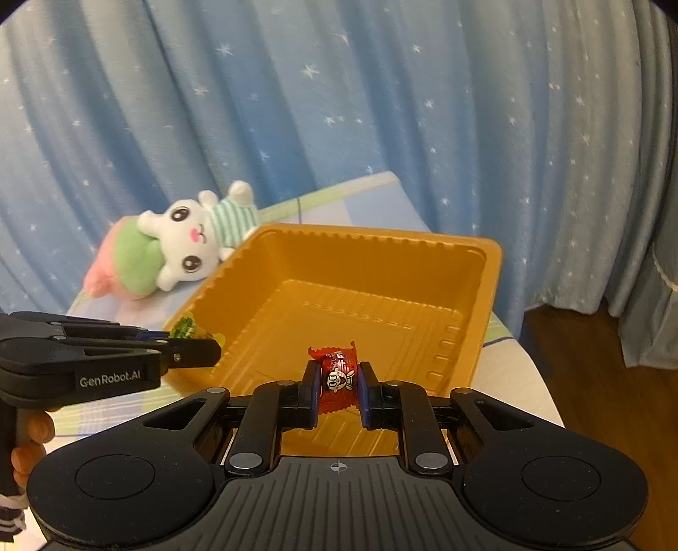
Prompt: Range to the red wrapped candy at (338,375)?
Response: 13 cm

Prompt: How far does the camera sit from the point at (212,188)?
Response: 58 cm

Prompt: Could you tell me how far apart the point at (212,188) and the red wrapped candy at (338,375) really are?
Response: 57 cm

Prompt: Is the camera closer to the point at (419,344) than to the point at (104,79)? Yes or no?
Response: Yes

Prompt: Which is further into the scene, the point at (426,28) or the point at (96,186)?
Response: The point at (96,186)

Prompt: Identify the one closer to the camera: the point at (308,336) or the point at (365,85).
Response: The point at (308,336)

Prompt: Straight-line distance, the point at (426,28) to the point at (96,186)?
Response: 79 cm

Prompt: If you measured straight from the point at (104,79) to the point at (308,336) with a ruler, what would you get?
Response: 71 cm

